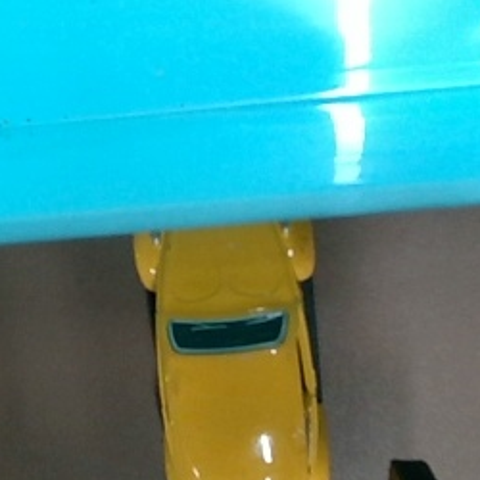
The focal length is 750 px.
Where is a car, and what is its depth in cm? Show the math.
Location: (237, 404)
Endpoints: (157, 388), (316, 375)
Apparent span = √((316 − 157)² + (388 − 375)²) = 160 px
Physical span ≈ 4.2 cm
Depth = focal length × physical span ÷ apparent span = 750 × 4.2 ÷ 160 = 19.7 cm
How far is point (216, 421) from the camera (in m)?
0.194
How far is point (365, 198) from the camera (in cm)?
11.4
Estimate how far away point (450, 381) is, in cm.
22.5
